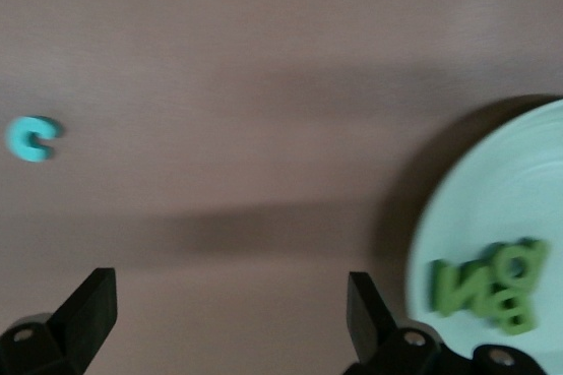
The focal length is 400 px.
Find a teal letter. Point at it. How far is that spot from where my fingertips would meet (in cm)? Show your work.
Where the fingertips would meet: at (232, 290), depth ≈ 16.4 cm
Teal letter: at (32, 139), depth ≈ 22.1 cm
Forward = object depth − fingertip depth = 22.1 − 16.4 = 5.7 cm
Right of the fingertips ≈ -11.7 cm
Down from the fingertips ≈ -6.3 cm
Distance = √(forward² + right² + down²) = √(5.7² + (-11.7)² + (-6.3)²) = 14.5 cm
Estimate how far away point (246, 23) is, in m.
0.216
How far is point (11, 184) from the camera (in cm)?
22.6
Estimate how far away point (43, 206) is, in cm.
22.8
